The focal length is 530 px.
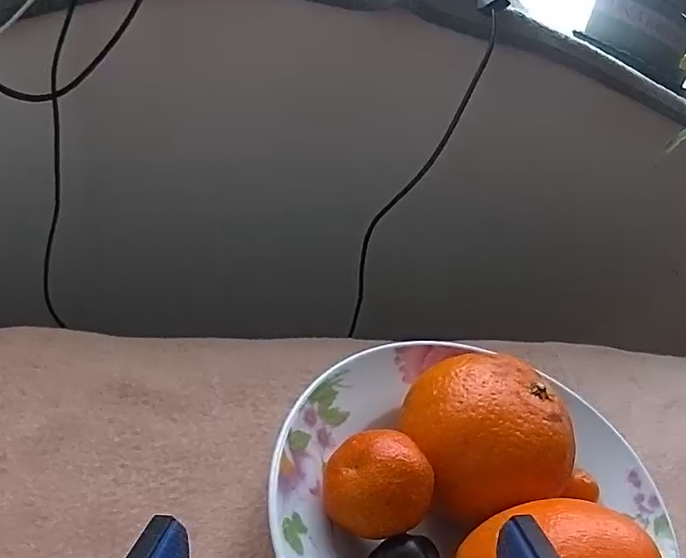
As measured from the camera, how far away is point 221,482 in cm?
18.7

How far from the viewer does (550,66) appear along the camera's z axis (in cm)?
36.7

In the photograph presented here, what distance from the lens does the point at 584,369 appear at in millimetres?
321

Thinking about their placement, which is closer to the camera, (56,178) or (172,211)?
(56,178)

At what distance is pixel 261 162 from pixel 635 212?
37.2 cm

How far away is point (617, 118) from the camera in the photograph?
0.407 metres

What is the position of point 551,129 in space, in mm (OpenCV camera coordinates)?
(169, -130, 398)

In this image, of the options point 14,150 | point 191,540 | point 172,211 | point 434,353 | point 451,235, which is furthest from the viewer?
point 451,235

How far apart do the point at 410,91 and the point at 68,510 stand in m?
0.324

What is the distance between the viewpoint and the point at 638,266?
52.6cm

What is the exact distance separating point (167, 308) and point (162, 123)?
5.86 inches

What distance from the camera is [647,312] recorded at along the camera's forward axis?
0.583 metres

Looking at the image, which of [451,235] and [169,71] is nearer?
[169,71]

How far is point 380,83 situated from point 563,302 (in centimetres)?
31.5

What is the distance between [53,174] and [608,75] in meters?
0.431

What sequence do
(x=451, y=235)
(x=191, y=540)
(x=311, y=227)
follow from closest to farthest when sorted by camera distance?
(x=191, y=540) → (x=311, y=227) → (x=451, y=235)

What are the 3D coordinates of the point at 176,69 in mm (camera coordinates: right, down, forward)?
(-102, -135, 300)

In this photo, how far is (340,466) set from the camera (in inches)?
6.38

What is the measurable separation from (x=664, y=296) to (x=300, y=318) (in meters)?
0.462

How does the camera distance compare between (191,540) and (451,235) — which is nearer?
(191,540)

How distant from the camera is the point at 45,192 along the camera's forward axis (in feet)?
1.030

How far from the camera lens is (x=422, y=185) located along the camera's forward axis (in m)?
0.397

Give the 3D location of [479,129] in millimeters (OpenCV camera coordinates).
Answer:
(103, -117, 383)
